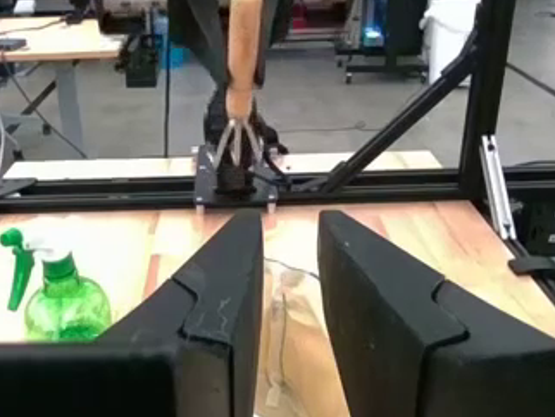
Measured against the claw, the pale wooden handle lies left.
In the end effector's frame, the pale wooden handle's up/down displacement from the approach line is 0.4 cm up.
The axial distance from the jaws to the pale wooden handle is 21.8 cm.
